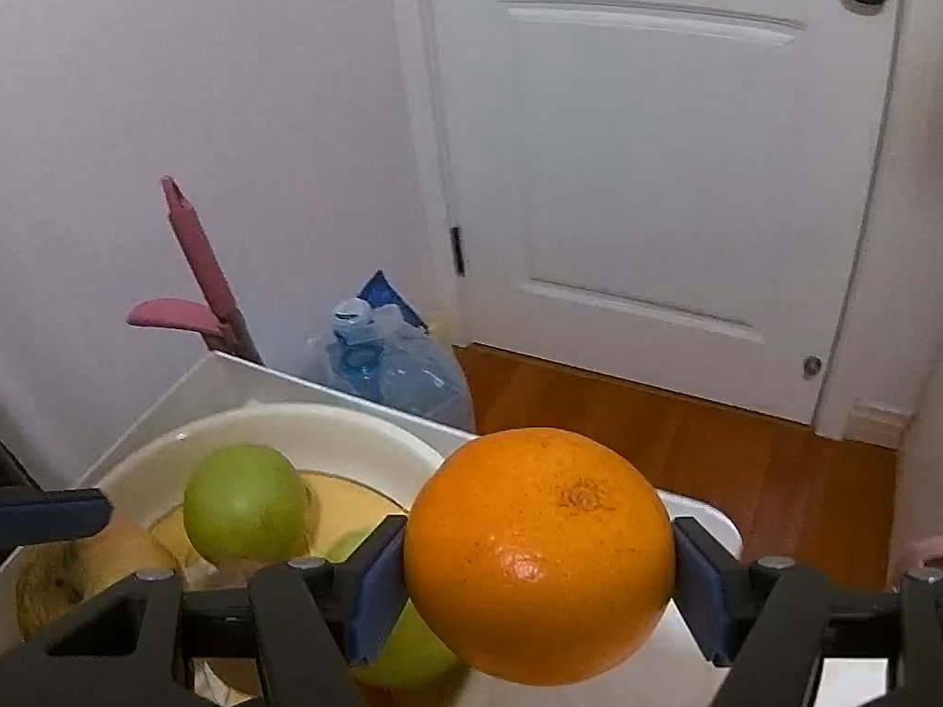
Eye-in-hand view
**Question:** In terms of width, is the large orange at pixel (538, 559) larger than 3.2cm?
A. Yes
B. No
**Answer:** A

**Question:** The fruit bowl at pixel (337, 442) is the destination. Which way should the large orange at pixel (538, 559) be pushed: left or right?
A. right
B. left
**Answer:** B

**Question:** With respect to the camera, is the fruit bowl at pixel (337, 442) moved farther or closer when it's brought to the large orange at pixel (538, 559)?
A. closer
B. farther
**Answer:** A

